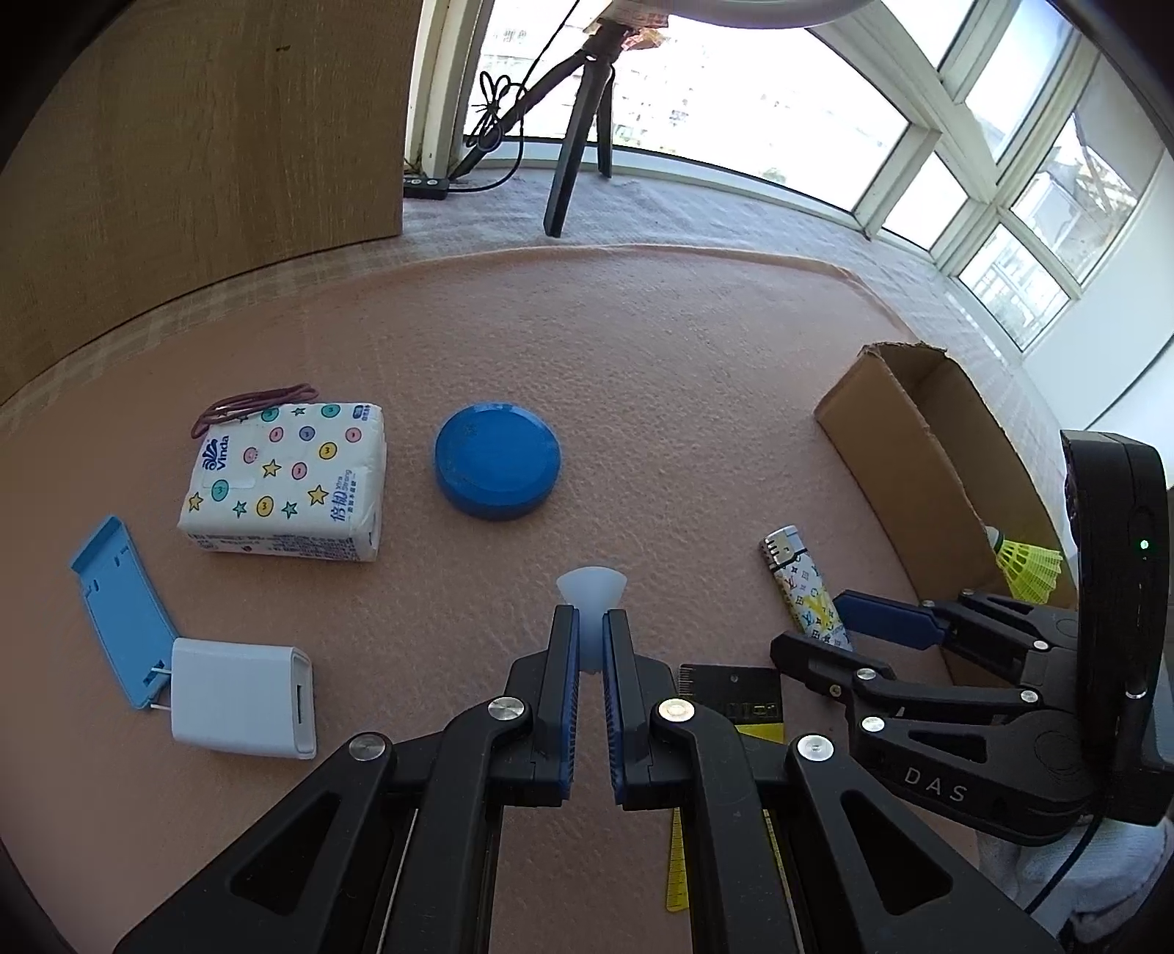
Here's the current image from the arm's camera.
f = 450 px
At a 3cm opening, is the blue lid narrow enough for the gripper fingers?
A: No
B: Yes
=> A
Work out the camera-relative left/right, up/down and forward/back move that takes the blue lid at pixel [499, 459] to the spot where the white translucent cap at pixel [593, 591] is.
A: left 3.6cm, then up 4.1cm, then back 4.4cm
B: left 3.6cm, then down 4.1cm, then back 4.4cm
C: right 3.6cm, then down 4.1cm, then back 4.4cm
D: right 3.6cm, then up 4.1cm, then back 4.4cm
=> C
